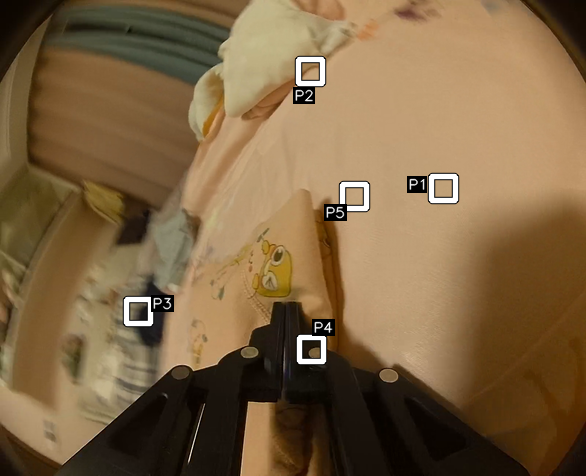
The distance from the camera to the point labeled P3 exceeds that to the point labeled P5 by 61.4 cm.
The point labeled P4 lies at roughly 8.6 cm from the camera.
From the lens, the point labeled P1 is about 8.2 cm away.
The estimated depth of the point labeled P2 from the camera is 27.5 cm.
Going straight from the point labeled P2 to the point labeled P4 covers 37.8 cm.
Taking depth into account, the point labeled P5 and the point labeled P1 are 5.7 cm apart.
